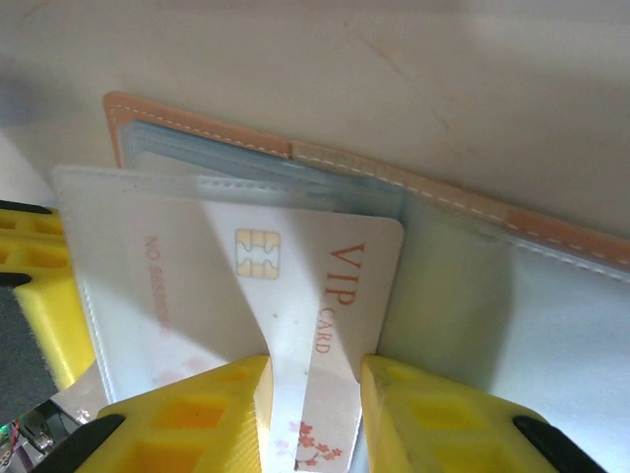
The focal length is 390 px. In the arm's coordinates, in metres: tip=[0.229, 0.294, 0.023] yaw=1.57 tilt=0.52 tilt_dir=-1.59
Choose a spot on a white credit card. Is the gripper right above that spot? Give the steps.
White credit card: at (330, 286)
Spot straight below the gripper: (319, 374)
Error right in the picture ≈ 0.002 m
Error up in the picture ≈ 0.026 m
Picture right, in the arm's axes = (cos(yaw), sin(yaw)) = (cos(1.57), sin(1.57)) = (0.001, 1.000)
Picture up, in the arm's axes = (-sin(yaw), cos(yaw)) = (-1.000, 0.001)
Move = error right × picture right + error up × picture up = 0.002 × (0.001, 1.000) + 0.026 × (-1.000, 0.001) = (-0.026, 0.002) m
Target = tip + move = (0.229, 0.294) + (-0.026, 0.002) = (0.203, 0.296) m
Length of the move = √((-0.026)² + 0.002²) = 0.026 m
Lined up (within 0.02 m)? 0.026 ≥ 0.02, so no
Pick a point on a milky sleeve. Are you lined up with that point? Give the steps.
Milky sleeve: at (128, 286)
Spot straight below the gripper: (319, 374)
Error right in the picture ≈ -0.046 m
Error up in the picture ≈ 0.019 m
Picture right, in the arm's axes = (cos(yaw), sin(yaw)) = (cos(1.57), sin(1.57)) = (0.001, 1.000)
Picture up, in the arm's axes = (-sin(yaw), cos(yaw)) = (-1.000, 0.001)
Move = error right × picture right + error up × picture up = -0.046 × (0.001, 1.000) + 0.019 × (-1.000, 0.001) = (-0.019, -0.046) m
Target = tip + move = (0.229, 0.294) + (-0.019, -0.046) = (0.210, 0.248) m
Length of the move = √((-0.019)² + (-0.046)²) = 0.050 m
Lined up (within 0.02 m)? 0.050 ≥ 0.02, so no
